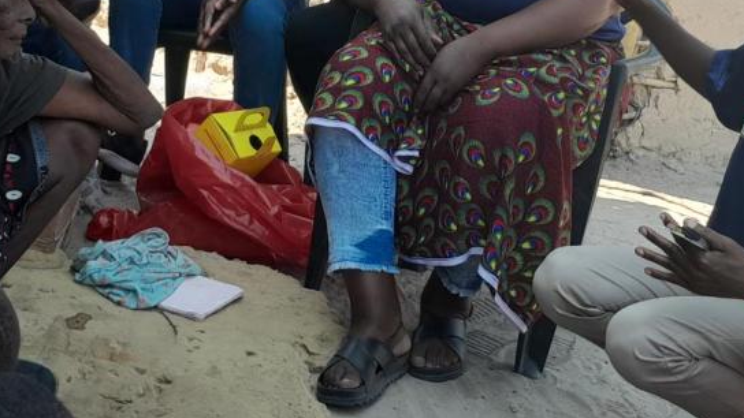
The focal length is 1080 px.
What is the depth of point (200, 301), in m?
3.066
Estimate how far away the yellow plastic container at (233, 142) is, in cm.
362.3
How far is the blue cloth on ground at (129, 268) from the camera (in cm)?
313.7
